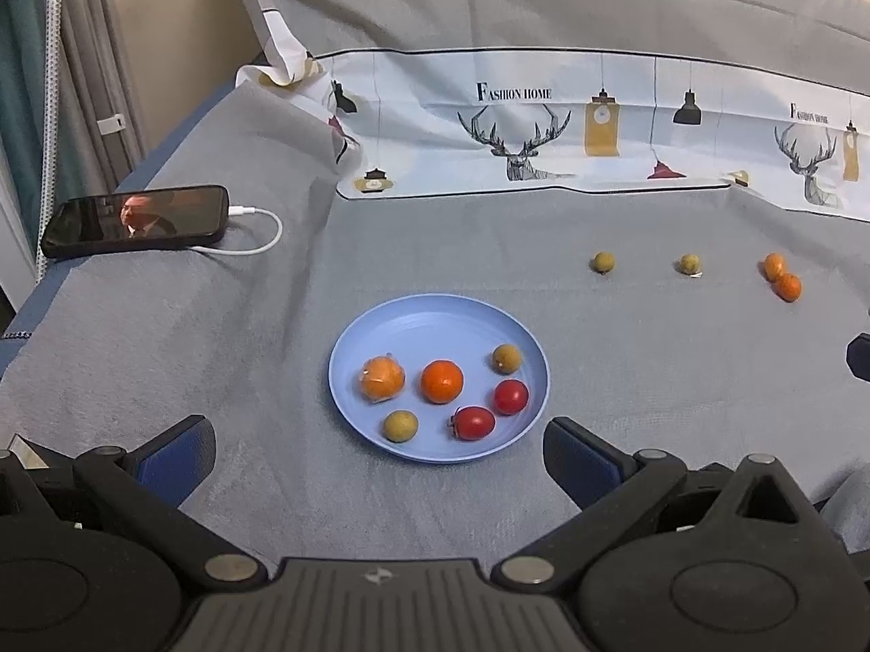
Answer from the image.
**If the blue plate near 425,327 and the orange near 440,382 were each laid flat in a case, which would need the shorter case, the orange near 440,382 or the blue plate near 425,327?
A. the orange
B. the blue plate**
A

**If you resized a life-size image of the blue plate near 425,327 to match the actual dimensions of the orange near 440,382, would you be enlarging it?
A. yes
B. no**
B

